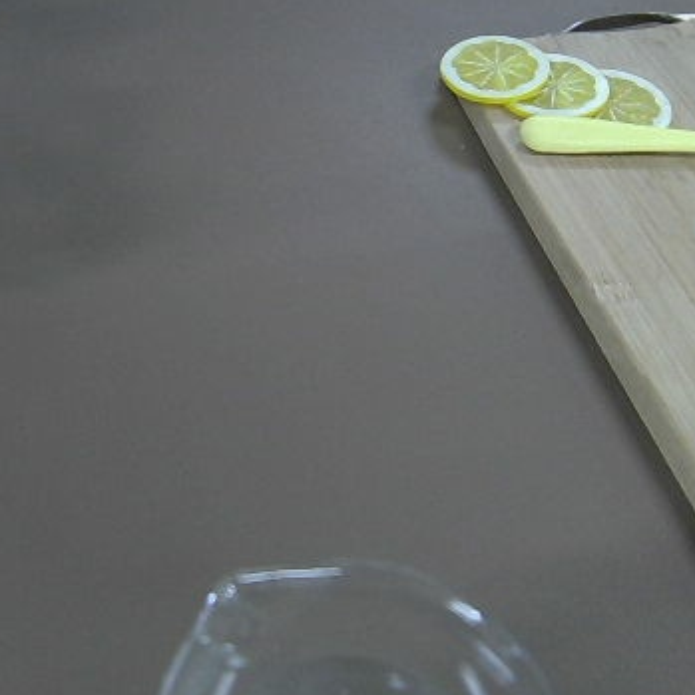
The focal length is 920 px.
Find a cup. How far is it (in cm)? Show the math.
Location: (345, 654)
Edge pixels: (178, 653), (526, 653)
Apparent size = 526 - 178 = 348 px
True size: about 12.0 cm
Distance = focal length * true size / apparent size = 920 * 12.0 / 348 = 31.7 cm
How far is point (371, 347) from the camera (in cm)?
40.2
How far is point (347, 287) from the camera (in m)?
0.425
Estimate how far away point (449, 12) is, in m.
0.573
